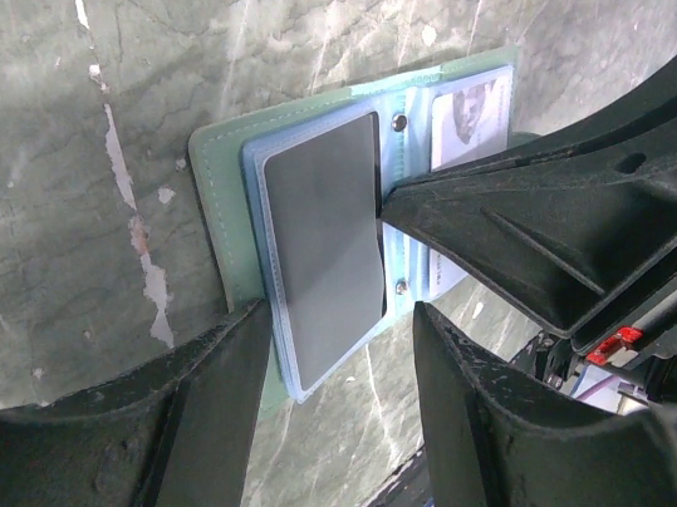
<question>Which of point (250, 324) or point (339, 224) is the shorter distance from the camera?</question>
<answer>Point (250, 324).</answer>
<question>Which of point (456, 62) or point (50, 201) is the shorter distance from the camera?</question>
<answer>Point (50, 201).</answer>
<question>Point (421, 330) to point (456, 62), how far?</question>
<answer>Roughly 11.7 cm.</answer>
<question>Based on this photo, what's the distance between point (177, 65) and point (243, 343)?</question>
<answer>Roughly 6.8 cm.</answer>
